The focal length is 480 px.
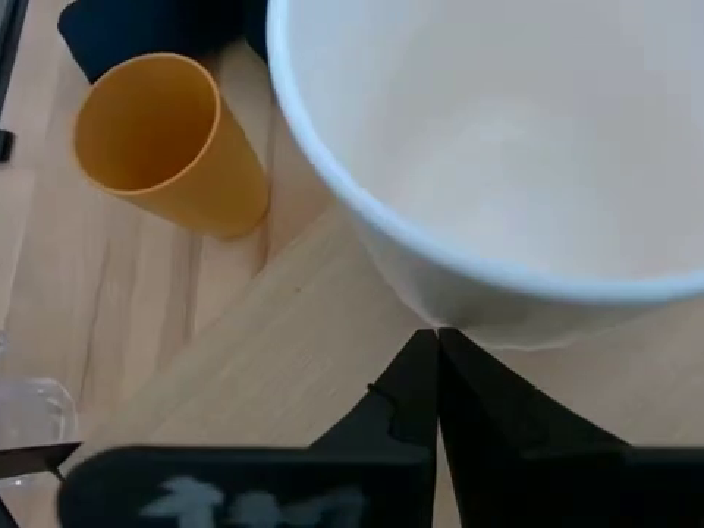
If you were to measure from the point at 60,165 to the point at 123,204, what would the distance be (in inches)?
2.68

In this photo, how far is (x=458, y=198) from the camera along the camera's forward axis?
0.444ft

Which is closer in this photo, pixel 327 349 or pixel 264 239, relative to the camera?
pixel 327 349

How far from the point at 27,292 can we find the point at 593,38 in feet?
1.243

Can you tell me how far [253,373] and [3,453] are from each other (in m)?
0.068

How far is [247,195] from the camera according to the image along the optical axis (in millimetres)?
292

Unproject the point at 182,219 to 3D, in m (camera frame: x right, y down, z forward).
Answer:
(-0.094, -0.025, 0.273)

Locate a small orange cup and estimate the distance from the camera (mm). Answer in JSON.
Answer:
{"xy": [167, 140], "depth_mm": 294}

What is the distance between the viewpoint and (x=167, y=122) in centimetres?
28.5

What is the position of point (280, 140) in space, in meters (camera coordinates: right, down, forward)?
(-0.050, -0.088, 0.343)

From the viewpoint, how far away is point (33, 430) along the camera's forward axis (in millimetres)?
315

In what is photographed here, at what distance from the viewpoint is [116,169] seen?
266 millimetres

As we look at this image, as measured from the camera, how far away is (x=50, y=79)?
1.315 ft

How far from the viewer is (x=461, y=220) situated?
0.134m

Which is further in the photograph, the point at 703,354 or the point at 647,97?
the point at 703,354

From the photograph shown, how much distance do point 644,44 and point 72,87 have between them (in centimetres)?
42.0

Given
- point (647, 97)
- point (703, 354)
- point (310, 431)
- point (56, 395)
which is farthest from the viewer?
point (56, 395)

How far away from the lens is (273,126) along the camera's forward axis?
0.348 meters
